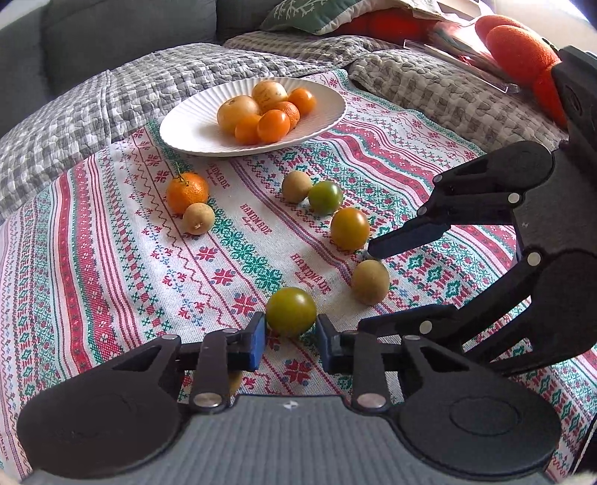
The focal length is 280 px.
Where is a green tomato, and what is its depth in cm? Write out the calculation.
Pixel: (291, 312)
Endpoints: (265, 311), (316, 311)
Apparent size = 316 − 265 = 51 px
Real size ≈ 2.8 cm
Depth = focal length × real size ÷ apparent size = 280 × 2.8 ÷ 51 = 15.4 cm
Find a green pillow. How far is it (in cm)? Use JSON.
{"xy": [318, 17], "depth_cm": 43.4}
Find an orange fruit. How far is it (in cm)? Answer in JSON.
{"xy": [187, 189], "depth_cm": 21.3}
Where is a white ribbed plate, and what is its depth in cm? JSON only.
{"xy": [189, 128], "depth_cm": 28.5}
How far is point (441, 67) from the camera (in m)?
0.348
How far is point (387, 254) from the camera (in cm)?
18.4
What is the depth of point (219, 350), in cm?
9.0
